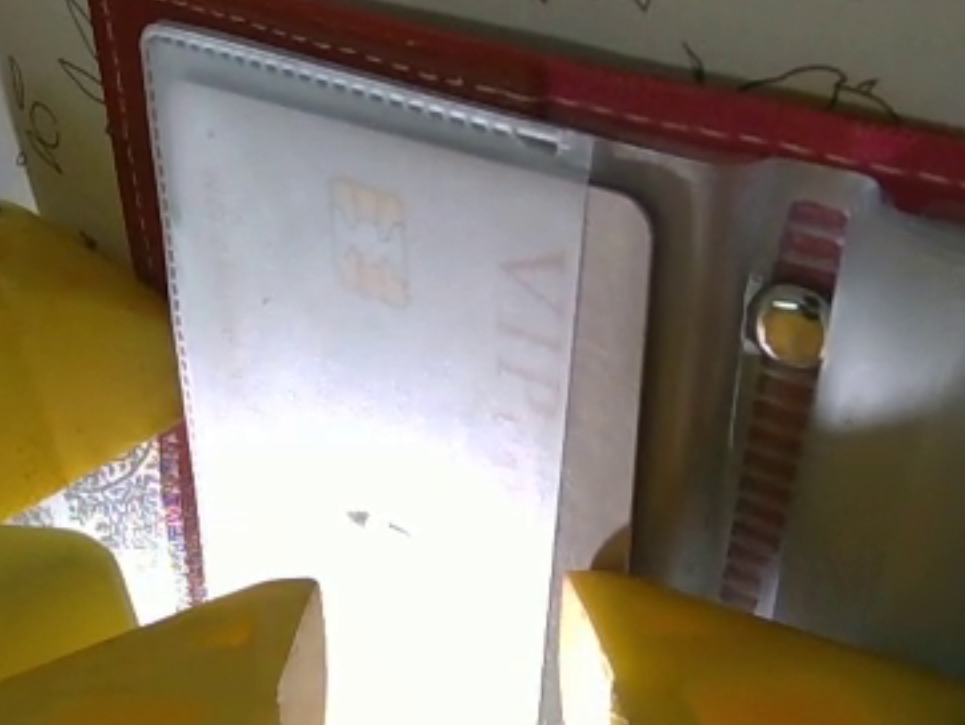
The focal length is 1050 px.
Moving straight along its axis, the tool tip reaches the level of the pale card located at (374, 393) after 17 mm.
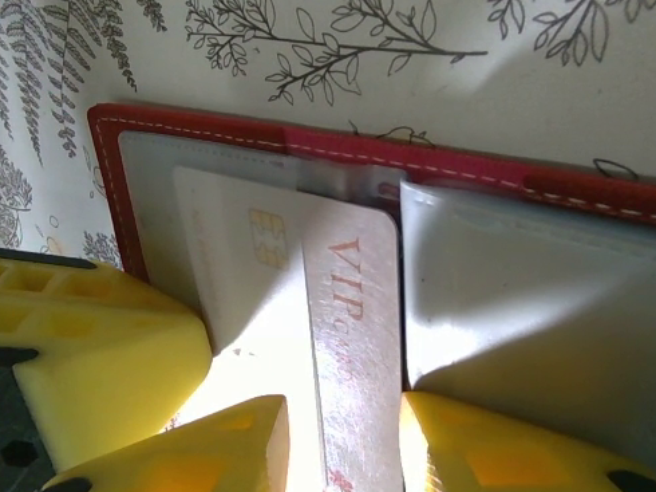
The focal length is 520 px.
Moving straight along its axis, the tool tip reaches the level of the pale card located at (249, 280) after 26 mm.
